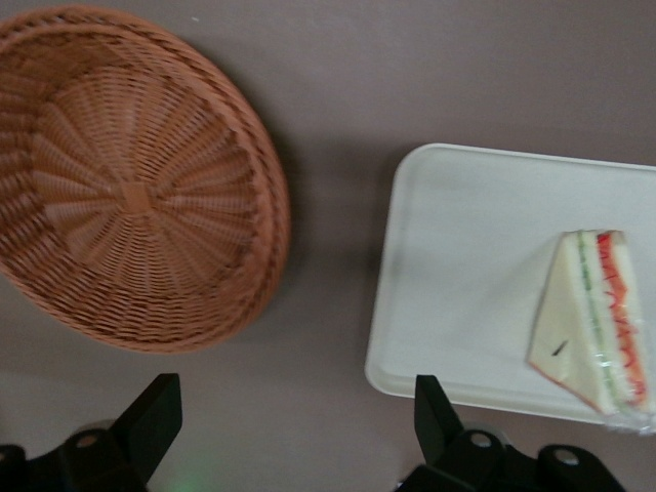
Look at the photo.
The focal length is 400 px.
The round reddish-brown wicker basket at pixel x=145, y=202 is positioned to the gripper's left.
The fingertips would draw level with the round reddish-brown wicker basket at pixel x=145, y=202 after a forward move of 8.7 in.
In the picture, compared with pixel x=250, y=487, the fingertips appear higher.
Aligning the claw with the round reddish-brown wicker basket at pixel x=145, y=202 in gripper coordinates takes 6.3 in to the left and 2.5 in up.
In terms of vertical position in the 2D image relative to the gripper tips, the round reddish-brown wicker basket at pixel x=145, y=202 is further up.
